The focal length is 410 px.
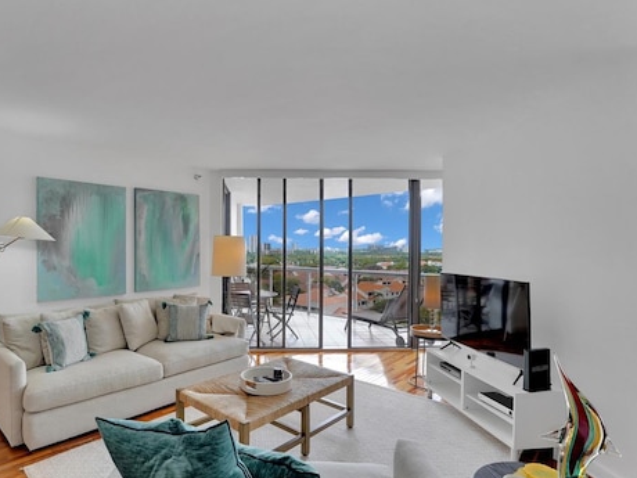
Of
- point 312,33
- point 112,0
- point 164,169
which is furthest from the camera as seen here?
point 164,169

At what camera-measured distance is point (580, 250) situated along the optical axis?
286cm

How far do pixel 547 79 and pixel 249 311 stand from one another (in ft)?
13.8

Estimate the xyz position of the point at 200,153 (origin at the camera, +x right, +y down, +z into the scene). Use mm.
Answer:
(-1297, -927, 4314)

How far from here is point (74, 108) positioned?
2.81 meters

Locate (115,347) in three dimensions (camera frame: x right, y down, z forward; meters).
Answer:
(-1.88, 1.00, 3.55)

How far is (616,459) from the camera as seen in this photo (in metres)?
2.59

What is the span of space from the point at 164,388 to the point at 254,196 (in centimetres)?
299

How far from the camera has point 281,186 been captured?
18.6ft

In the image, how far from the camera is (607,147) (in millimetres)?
2721

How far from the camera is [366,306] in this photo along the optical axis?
5.93 meters

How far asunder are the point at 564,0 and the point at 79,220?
3.97 metres

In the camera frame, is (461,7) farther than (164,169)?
No

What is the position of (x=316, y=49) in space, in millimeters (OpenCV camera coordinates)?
(-23, -982, 2154)

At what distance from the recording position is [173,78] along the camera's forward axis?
242 centimetres

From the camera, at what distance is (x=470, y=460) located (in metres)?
2.87

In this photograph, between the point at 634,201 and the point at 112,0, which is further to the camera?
the point at 634,201

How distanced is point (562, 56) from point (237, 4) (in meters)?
1.79

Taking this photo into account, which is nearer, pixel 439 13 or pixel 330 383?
pixel 439 13

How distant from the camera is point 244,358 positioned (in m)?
4.22

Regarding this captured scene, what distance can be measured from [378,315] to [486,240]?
7.85 feet

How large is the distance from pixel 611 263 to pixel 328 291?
141 inches

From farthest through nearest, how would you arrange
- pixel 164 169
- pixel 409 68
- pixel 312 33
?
1. pixel 164 169
2. pixel 409 68
3. pixel 312 33
